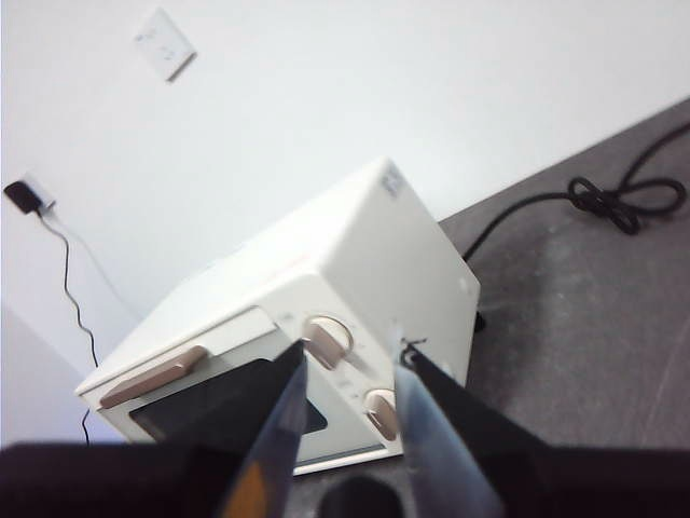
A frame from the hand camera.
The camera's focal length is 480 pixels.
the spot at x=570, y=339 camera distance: 42.4 cm.
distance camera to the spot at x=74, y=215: 108.1 cm.
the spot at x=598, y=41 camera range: 62.4 cm.
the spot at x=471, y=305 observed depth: 48.5 cm.
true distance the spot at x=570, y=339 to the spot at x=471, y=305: 9.6 cm.
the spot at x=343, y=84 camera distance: 74.8 cm.
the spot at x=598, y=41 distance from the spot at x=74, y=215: 105.2 cm.
